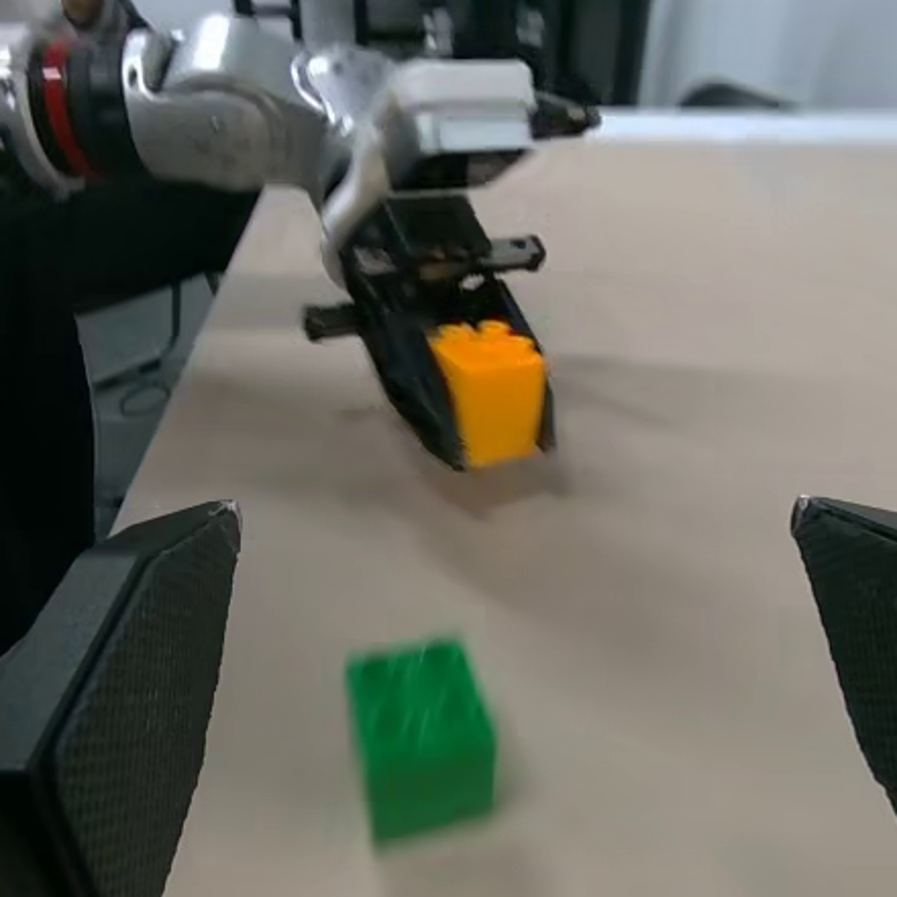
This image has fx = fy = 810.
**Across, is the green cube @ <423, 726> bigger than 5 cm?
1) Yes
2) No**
2)

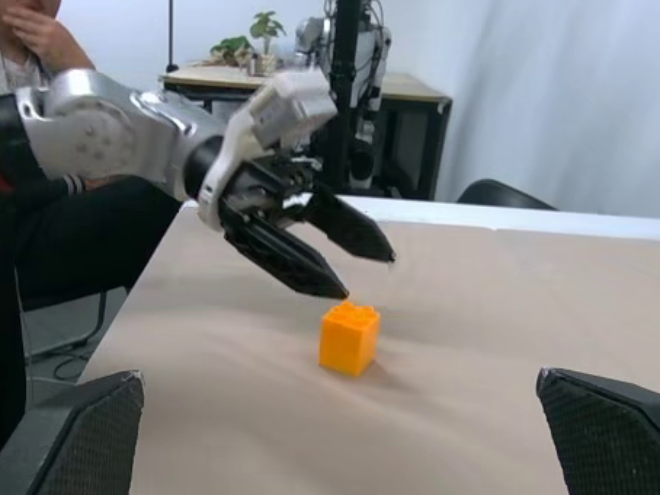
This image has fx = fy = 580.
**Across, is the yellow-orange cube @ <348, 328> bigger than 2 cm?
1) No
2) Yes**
2)

